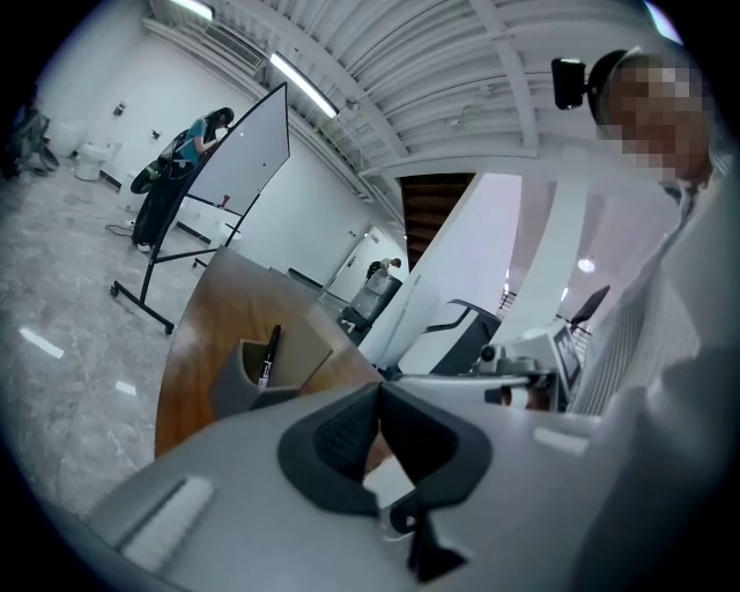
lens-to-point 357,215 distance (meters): 3.68
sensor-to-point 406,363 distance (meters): 1.47
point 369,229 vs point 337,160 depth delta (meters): 1.28
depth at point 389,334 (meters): 1.44
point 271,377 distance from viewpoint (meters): 0.20
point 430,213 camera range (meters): 2.73
